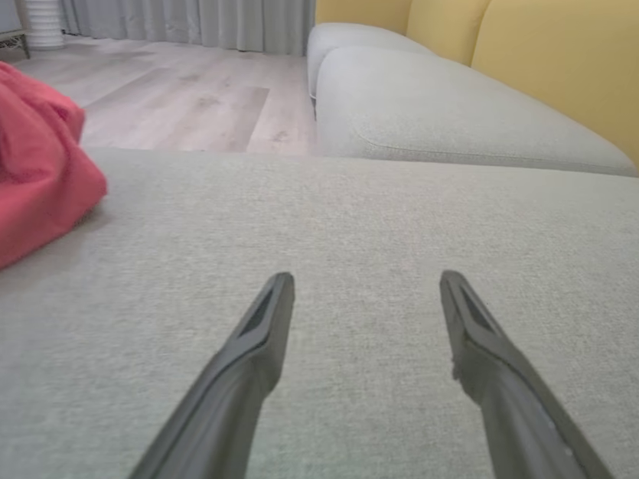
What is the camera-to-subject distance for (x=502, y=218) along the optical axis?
0.285m

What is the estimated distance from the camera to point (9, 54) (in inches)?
95.60

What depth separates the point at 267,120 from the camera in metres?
1.729

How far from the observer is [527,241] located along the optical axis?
0.848 feet

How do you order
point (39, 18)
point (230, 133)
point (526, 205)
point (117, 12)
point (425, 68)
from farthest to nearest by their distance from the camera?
point (117, 12)
point (39, 18)
point (230, 133)
point (425, 68)
point (526, 205)

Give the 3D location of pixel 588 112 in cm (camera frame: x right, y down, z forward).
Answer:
(62.9, -30.1, 81.4)

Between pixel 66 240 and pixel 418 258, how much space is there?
8.54 inches

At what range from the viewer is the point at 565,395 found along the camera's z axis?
15.8 cm

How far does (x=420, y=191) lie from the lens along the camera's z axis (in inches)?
12.75

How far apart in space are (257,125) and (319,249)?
1506 mm

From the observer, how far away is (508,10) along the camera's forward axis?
4.025 feet

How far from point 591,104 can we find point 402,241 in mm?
861

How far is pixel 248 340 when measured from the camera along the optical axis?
0.266ft

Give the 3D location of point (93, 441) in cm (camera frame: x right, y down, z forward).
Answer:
(-8.4, 7.5, 14.3)

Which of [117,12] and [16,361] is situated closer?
[16,361]

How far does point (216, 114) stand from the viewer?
5.714 ft

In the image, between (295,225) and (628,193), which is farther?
(628,193)

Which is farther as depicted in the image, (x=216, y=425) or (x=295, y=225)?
(x=295, y=225)

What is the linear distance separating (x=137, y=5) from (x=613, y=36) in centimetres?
353.2

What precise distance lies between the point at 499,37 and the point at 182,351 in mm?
1512

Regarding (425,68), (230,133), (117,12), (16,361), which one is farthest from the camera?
(117,12)

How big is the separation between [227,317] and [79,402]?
0.067 meters

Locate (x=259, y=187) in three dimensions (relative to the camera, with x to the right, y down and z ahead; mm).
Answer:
(-48, -42, 315)
